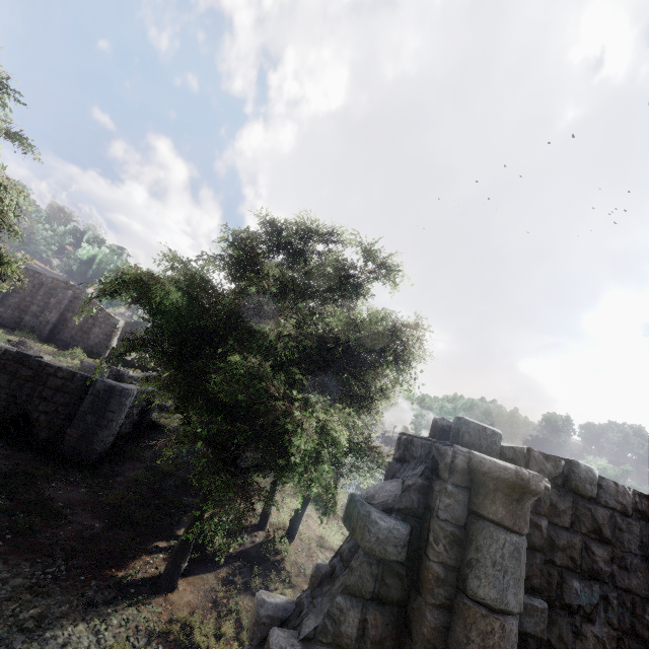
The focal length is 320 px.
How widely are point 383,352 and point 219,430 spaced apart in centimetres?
417

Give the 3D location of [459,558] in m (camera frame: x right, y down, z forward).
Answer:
(1.34, 2.32, 3.22)

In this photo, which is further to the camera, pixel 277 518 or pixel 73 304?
pixel 73 304

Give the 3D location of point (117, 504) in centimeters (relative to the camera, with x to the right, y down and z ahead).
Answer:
(-679, 589, 1062)

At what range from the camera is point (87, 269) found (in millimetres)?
66375

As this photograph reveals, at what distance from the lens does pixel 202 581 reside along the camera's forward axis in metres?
8.83

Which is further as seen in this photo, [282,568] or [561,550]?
[282,568]

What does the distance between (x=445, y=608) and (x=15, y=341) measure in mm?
32932

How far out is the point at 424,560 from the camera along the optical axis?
325 cm

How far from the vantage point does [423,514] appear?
11.5 ft

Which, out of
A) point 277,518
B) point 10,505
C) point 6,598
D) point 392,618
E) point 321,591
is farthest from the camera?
point 277,518

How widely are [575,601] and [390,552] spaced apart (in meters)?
2.36

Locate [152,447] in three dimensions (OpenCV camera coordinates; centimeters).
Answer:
(-842, 603, 1589)

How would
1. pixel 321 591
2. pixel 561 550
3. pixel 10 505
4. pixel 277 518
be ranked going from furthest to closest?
pixel 277 518, pixel 10 505, pixel 561 550, pixel 321 591

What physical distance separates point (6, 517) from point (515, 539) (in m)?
12.2

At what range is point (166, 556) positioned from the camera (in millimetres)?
9305

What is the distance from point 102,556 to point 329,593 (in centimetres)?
857

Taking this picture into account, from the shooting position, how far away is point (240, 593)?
8812 mm

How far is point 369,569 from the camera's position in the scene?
3.27 meters

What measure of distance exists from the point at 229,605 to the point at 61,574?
13.3ft

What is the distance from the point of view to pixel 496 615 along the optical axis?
292 cm

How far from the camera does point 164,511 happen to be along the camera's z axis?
1116 cm

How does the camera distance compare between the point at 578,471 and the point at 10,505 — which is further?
the point at 10,505
